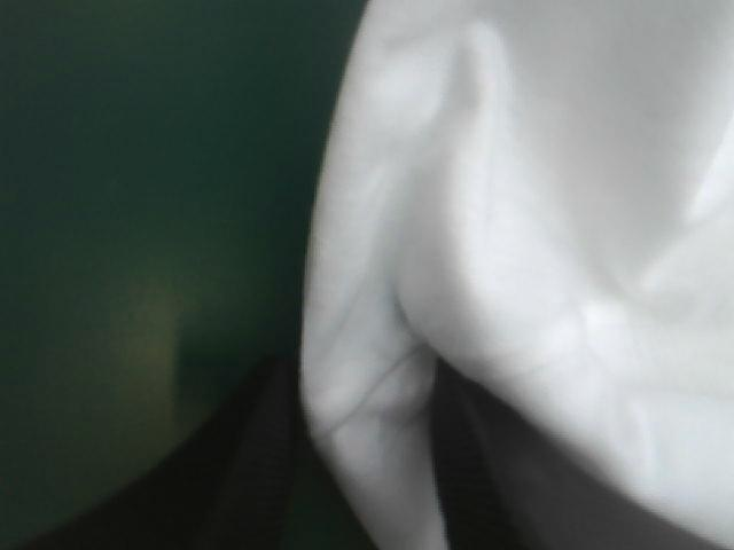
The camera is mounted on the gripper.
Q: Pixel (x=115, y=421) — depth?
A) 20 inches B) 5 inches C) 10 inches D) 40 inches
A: B
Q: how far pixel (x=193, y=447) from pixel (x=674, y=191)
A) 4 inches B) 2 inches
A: A
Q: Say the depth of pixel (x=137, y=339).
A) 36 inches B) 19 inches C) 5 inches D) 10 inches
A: C
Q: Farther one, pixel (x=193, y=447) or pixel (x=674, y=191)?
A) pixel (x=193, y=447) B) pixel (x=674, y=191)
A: B
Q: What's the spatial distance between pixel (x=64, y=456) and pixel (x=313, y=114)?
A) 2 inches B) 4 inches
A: B
